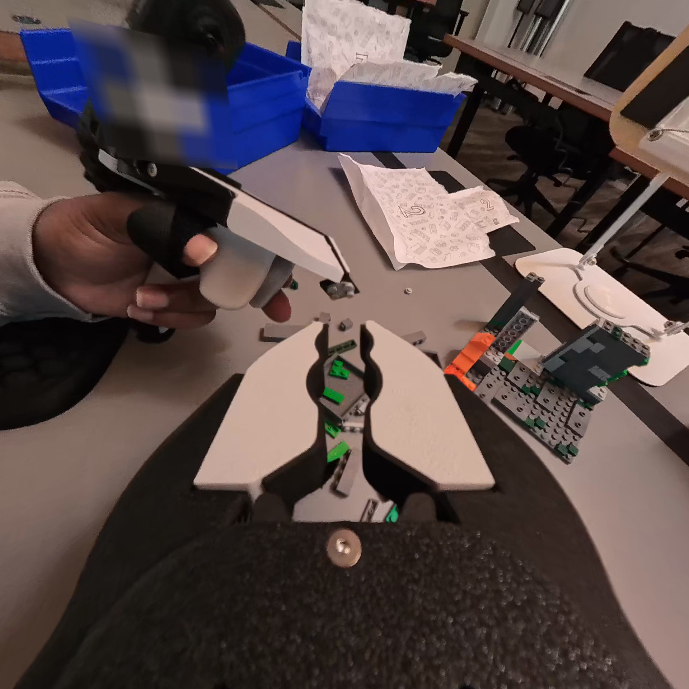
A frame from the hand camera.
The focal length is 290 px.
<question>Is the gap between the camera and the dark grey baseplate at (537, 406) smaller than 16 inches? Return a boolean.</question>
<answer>true</answer>
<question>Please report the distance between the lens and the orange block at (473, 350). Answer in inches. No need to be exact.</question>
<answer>11</answer>
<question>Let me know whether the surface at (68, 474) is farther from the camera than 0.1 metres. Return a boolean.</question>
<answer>true</answer>
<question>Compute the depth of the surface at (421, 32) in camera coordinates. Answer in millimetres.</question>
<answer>2912</answer>
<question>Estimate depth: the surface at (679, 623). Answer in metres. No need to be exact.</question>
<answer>0.20</answer>
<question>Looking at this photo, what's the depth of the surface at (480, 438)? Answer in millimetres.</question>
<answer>73</answer>
